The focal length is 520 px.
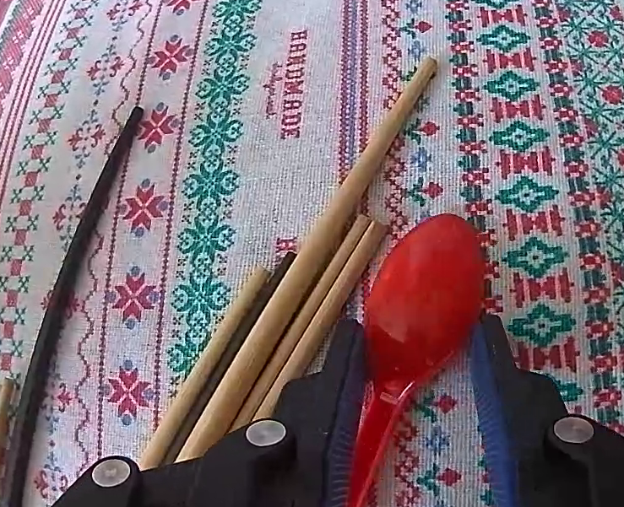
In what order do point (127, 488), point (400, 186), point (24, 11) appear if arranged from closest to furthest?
point (127, 488), point (400, 186), point (24, 11)

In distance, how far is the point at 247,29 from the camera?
168 mm

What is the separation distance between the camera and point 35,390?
0.491 ft

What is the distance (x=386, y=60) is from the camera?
151 millimetres

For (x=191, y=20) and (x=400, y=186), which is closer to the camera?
(x=400, y=186)

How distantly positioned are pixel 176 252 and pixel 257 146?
0.040 meters

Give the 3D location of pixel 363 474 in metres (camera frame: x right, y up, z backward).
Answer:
(0.010, -0.054, -0.118)

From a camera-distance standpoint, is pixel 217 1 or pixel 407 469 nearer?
pixel 407 469

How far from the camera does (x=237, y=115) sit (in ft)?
0.520

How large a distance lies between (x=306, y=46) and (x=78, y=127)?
0.294 ft

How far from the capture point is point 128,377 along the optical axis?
0.144 m

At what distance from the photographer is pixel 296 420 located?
0.090m

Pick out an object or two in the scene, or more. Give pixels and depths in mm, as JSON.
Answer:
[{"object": "red spoon", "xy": [419, 293], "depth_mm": 118}]

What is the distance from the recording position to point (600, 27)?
13.5cm

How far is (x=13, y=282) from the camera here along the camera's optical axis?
0.166 metres

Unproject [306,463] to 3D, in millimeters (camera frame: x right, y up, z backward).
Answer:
(-2, -34, -80)

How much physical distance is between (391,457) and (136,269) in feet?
0.297

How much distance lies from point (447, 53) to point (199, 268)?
9.8 centimetres
